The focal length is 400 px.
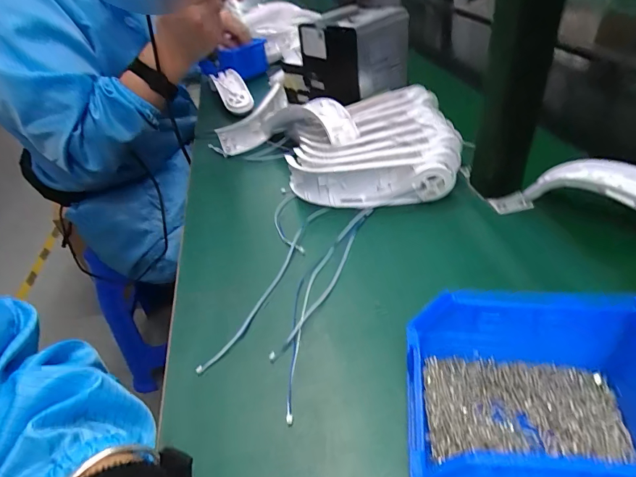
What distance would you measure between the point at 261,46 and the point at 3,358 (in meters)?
0.818

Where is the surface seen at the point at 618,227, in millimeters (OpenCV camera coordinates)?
(319, -11, 429)

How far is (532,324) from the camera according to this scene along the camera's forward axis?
26.2 centimetres

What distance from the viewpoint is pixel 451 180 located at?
1.481 feet

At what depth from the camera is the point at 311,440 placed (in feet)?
0.897

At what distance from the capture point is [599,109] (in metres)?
1.596

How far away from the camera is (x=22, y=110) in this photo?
54.6 centimetres

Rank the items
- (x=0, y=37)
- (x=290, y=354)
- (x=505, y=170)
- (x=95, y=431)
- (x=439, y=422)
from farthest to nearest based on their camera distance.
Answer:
(x=0, y=37) → (x=505, y=170) → (x=290, y=354) → (x=439, y=422) → (x=95, y=431)

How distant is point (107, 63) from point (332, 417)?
1.982ft

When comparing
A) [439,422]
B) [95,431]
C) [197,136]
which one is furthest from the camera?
[197,136]

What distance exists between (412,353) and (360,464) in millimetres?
77

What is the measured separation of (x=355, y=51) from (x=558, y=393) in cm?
52.9

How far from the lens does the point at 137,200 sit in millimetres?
753

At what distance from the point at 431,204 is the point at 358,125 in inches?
6.02

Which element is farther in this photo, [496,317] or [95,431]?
[496,317]

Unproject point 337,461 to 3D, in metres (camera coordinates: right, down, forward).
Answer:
(0.012, 0.143, 0.260)

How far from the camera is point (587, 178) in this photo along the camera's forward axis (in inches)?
16.46

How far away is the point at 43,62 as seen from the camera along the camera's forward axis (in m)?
0.527

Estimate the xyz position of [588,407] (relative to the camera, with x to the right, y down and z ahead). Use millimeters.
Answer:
(170, 106, 254)

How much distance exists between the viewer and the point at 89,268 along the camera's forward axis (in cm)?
89.6

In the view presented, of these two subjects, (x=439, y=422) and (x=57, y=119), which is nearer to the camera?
(x=439, y=422)

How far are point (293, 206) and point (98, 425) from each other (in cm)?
32.6

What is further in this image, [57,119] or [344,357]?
[57,119]
